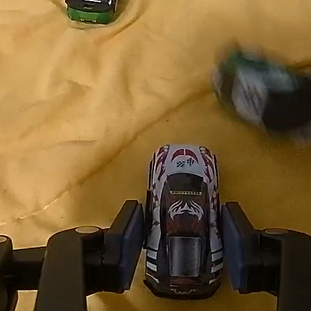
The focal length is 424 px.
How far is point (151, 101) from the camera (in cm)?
20.7
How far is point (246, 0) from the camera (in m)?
0.27
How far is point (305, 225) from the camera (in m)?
0.17
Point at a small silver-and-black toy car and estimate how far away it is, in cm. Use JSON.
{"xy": [183, 218], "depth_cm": 14.3}
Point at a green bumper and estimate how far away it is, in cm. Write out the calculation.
Pixel: (91, 18)
Edge pixels: (67, 13), (113, 18)
Span in the image = √((113 − 67)² + (18 − 13)²) = 46 px
True span ≈ 2.8 cm
Distance = focal length × true span ÷ span in the image = 424 × 2.8 ÷ 46 = 25.8 cm
